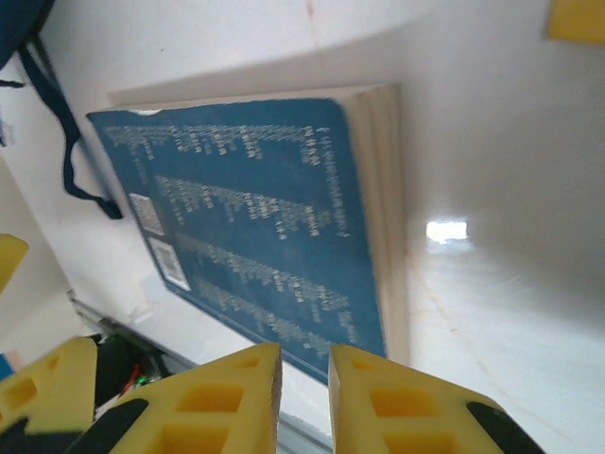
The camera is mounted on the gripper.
Check: the surface at <384, 340> nearer than 30 centimeters to camera?
A. Yes
B. No
Answer:
A
What's the distance to the surface at <507, 251> from the camera position?
A. 17.7 centimeters
B. 33.6 centimeters
C. 9.3 centimeters
Answer:
C
farther from camera: the surface at <444, 349> or the surface at <33, 198>?
A. the surface at <444, 349>
B. the surface at <33, 198>
Answer:
B
For this image, determine the depth of the surface at <378, 38>.
A. 26.3 centimeters
B. 13.2 centimeters
C. 18.7 centimeters
D. 9.4 centimeters
Answer:
D
Can you tell how far the surface at <210, 55> is from the camera?
A. 14.2 centimeters
B. 7.5 centimeters
C. 26.6 centimeters
Answer:
A
So how far is the surface at <33, 198> from the surface at <384, 340>?
A. 38.0 centimeters
B. 61.5 centimeters
C. 99.6 centimeters
D. 23.5 centimeters
Answer:
B
camera to the surface at <397, 245> distance pls
A. 11.4 centimeters
B. 6.5 centimeters
Answer:
A
How far apart, point to point, are the surface at <378, 38> and the surface at <507, 251>?
A. 6.3 centimeters
B. 4.5 centimeters
Answer:
A
